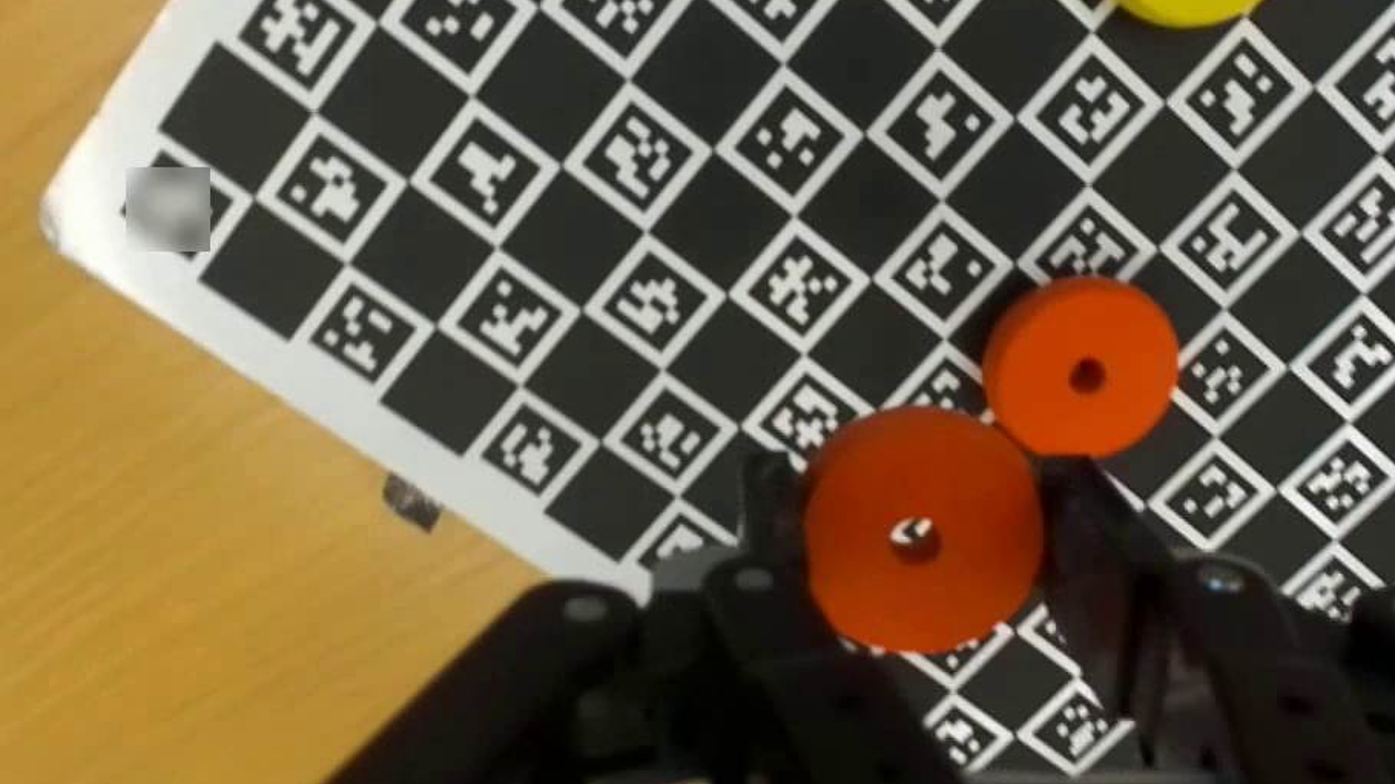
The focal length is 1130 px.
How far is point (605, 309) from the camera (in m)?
0.218
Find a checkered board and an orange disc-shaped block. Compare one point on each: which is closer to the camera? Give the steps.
Checkered board: pixel (660, 98), depth ≈ 20.4 cm
Orange disc-shaped block: pixel (920, 516), depth ≈ 16.2 cm
Compare the depths: 16.2 < 20.4
Closer: orange disc-shaped block
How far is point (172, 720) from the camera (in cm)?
27.7
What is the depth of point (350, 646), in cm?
26.9
